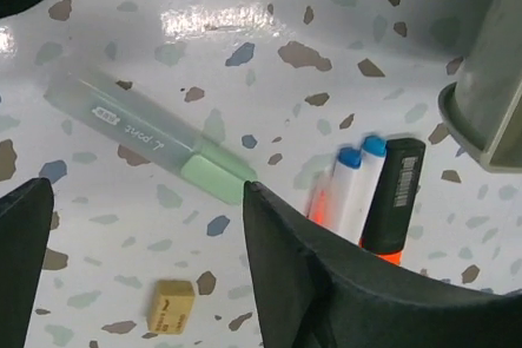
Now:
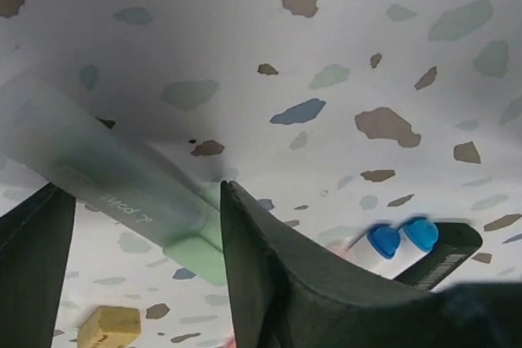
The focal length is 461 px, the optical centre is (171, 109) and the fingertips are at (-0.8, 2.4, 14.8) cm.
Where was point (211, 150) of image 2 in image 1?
[196, 95]
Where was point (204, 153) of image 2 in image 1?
[193, 99]
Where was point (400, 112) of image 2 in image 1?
[305, 43]
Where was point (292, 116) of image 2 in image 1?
[238, 58]
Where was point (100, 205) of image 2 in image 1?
[131, 143]
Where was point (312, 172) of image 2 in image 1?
[271, 104]
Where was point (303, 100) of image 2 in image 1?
[240, 45]
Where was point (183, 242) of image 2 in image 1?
[189, 160]
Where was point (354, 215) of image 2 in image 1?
[319, 142]
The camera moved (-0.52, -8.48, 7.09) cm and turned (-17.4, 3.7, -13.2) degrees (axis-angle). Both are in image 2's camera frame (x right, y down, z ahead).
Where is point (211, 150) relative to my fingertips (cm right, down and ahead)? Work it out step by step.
Same point in image 1: (196, 95)
Lens distortion: small
Without the rotation = (196, 95) rotated by (17.4, -3.7, 13.2) degrees = (186, -46)
Disparity in y = -46 − 150 = -196 px
Pixels from centre = -46 − 109 = -155 px
Depth = (focal length × move down − pixels from centre × move ahead) ÷ disparity = (461 × (-8.48) − (-155) × 7.09) ÷ (-196) = (-3909.28 − (-1098.95)) ÷ (-196) = -2810.33 ÷ (-196) = 14.3 cm
Right of the camera = (x − centre x) × depth ÷ focal length = (211 − 171) × 14.3 ÷ 461 = 1.2 cm
Down from the camera = (y − centre y) × depth ÷ focal length = (150 − 109) × 14.3 ÷ 461 = 1.3 cm
From the fingertips = (right, down, depth) − fingertips = (1.2, 1.3, 14.3) − (-0.8, 2.4, 14.8) = (2.0, -1.1, -0.5) cm
Is that point where the fingertips would close? maybe
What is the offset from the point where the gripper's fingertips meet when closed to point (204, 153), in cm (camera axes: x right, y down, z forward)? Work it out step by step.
Same point in image 1: (193, 99)
Lens distortion: small
Without the rotation = (193, 99) rotated by (17.4, -3.7, 13.2) degrees = (182, -43)
Disparity in y = -43 − 153 = -196 px
Pixels from centre = -43 − 109 = -152 px
Depth = (focal length × move down − pixels from centre × move ahead) ÷ disparity = (461 × (-8.48) − (-152) × 7.09) ÷ (-196) = (-3909.28 − (-1077.68)) ÷ (-196) = -2831.6 ÷ (-196) = 14.4 cm
Right of the camera = (x − centre x) × depth ÷ focal length = (204 − 171) × 14.4 ÷ 461 = 1.0 cm
Down from the camera = (y − centre y) × depth ÷ focal length = (153 − 109) × 14.4 ÷ 461 = 1.4 cm
From the fingertips = (right, down, depth) − fingertips = (1.0, 1.4, 14.4) − (-0.8, 2.4, 14.8) = (1.8, -1.0, -0.4) cm
Is that point where the fingertips would close? maybe
